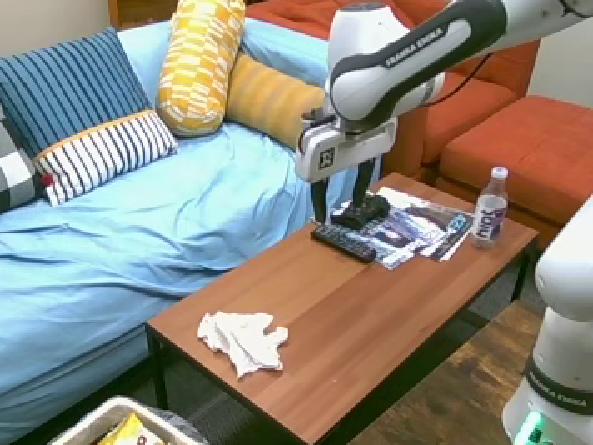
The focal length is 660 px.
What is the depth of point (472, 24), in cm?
73.2
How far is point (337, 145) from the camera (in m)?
1.025
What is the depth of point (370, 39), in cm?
92.2
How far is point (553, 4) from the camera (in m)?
0.704
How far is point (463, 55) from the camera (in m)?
0.754
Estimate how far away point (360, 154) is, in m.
1.070
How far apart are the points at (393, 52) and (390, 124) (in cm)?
28.7
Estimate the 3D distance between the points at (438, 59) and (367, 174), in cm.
36.6
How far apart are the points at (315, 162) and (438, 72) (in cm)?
27.2
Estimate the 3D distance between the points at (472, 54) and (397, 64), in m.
0.090
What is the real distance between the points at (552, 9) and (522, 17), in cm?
3.1
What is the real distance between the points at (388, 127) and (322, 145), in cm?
15.1
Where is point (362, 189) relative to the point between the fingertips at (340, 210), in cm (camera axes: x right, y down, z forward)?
3.7, -3.7, -0.4
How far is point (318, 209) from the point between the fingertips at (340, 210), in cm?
5.7
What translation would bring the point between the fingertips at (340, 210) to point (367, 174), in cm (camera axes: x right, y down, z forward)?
4.3, -6.1, -1.8
